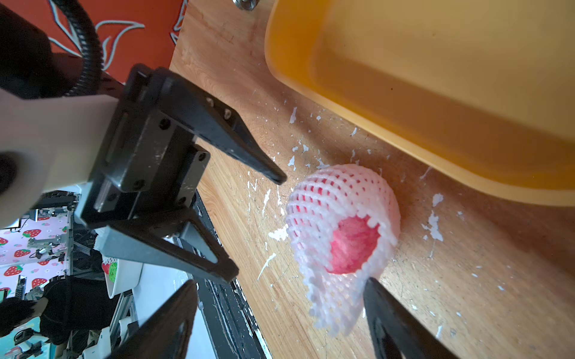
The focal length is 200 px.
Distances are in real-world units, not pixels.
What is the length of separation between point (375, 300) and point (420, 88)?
0.157m

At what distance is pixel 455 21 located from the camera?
0.493 feet

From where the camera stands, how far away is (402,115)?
0.172 m

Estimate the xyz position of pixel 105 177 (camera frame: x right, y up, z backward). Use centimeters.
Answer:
(-10.7, -0.2, -12.3)

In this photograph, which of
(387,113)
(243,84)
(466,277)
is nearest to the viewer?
(466,277)

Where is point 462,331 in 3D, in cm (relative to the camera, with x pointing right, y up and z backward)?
(12.6, -10.2, -14.0)

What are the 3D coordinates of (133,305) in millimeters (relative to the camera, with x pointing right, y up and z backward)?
(-476, -390, -646)

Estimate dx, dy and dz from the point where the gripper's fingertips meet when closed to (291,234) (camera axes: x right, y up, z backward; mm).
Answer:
(7, 9, -56)

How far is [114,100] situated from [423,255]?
236 mm

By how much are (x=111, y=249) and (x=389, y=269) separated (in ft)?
0.677

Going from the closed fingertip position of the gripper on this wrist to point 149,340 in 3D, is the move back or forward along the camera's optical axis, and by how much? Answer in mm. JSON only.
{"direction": "back", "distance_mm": 31}

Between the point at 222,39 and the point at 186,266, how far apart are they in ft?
1.291

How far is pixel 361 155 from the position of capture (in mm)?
194

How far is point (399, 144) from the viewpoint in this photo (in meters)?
0.113

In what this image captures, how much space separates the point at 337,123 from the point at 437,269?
14.5 cm

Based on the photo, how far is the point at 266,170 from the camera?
0.121m

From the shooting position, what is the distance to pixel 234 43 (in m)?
0.352

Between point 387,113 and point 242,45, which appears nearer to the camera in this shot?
point 387,113

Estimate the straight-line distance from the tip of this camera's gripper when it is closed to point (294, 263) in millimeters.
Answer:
150

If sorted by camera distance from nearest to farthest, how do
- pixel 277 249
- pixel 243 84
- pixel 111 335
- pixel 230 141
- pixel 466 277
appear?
pixel 230 141
pixel 466 277
pixel 277 249
pixel 243 84
pixel 111 335

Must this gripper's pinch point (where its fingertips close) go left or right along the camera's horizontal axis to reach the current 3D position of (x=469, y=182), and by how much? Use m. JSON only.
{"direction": "right", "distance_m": 0.087}

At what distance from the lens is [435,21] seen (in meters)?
0.158

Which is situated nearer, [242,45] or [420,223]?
[420,223]

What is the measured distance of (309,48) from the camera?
0.758 ft

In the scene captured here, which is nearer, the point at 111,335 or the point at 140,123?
the point at 140,123

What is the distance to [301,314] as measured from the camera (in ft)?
0.743

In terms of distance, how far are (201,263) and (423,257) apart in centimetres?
16.5
